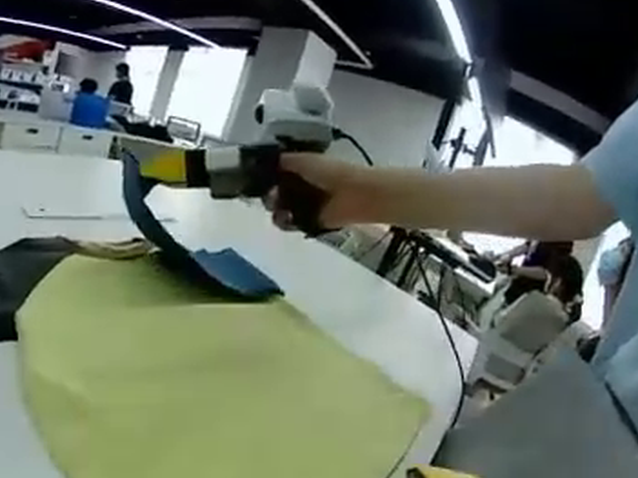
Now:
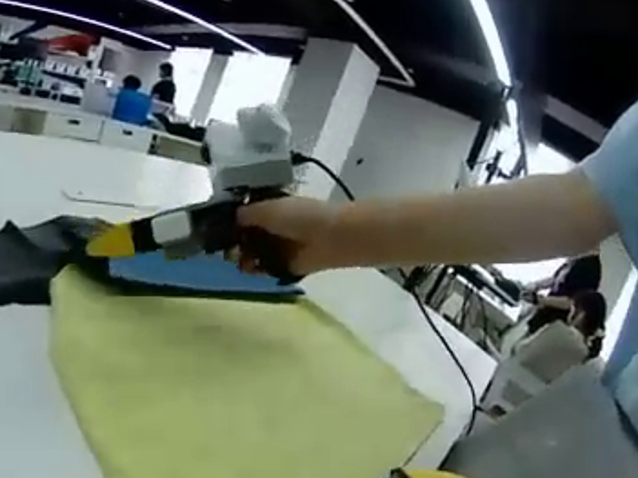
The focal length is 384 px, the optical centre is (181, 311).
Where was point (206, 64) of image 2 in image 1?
[162, 61]
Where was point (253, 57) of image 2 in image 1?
[210, 50]
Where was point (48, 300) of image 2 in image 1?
[14, 335]
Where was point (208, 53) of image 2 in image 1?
[163, 50]
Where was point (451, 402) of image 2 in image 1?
[437, 396]
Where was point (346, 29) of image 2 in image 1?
[301, 17]
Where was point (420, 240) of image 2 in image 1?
moved
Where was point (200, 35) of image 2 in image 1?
[155, 33]
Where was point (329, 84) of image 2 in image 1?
[287, 72]
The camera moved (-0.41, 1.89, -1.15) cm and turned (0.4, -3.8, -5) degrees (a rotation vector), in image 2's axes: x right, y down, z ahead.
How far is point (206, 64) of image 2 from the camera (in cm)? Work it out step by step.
Same point in image 1: (162, 61)
Lens distortion: too large to triangulate
Estimated depth ≈ 571.0 cm
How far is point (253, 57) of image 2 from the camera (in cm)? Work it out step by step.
Same point in image 1: (210, 50)
Lens distortion: too large to triangulate
Estimated depth ≈ 518.9 cm
